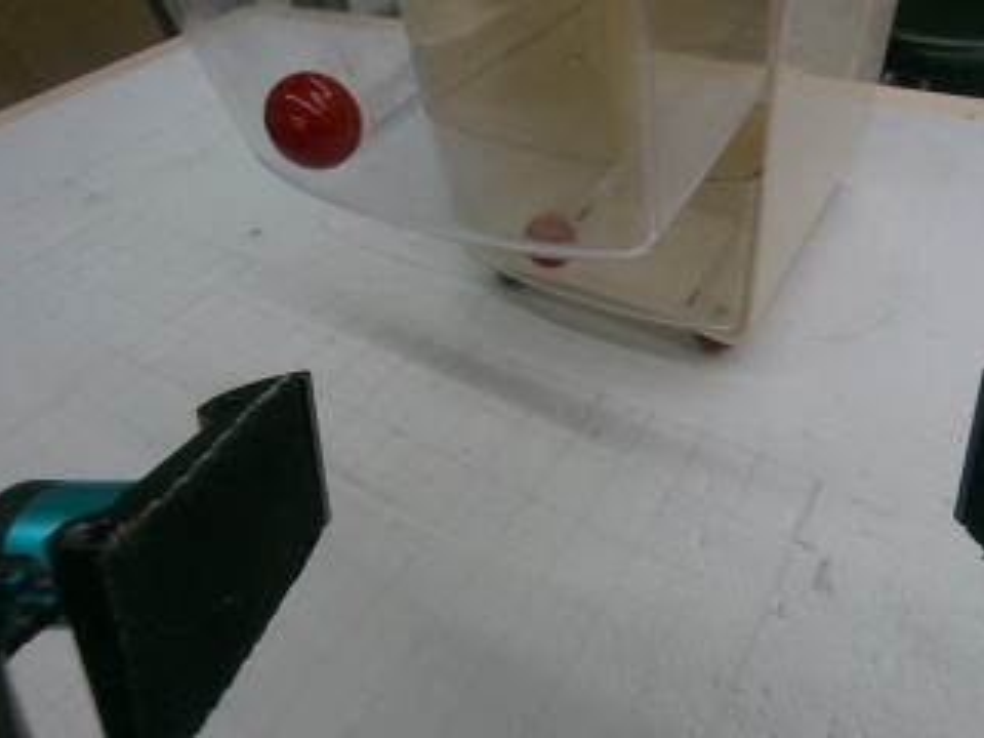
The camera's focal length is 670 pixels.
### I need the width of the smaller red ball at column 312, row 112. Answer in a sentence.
I'd put it at 1.7 centimetres.

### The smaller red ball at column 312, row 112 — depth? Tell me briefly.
12.0 centimetres or so.

